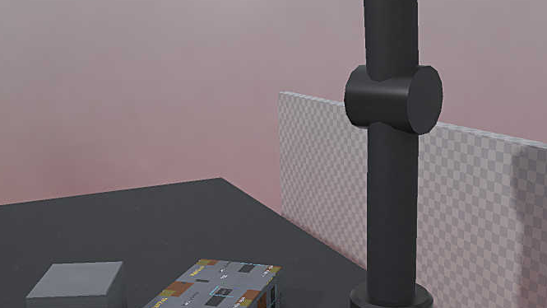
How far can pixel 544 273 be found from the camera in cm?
60.8

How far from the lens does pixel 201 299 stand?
1.737ft

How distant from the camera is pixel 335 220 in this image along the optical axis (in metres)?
0.993

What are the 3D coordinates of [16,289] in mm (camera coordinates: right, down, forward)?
(-268, 141, 656)

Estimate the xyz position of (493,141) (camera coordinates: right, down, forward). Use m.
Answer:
(0.222, -0.013, 0.654)

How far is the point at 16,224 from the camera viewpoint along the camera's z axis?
880 mm

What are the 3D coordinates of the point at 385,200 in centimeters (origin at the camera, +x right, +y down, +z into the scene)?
(8.8, 3.7, 50.7)

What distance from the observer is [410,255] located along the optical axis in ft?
1.703

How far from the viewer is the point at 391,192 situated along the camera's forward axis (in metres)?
0.504

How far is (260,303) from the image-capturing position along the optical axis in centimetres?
54.3

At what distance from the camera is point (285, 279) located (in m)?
0.663

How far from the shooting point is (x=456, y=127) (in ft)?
2.368
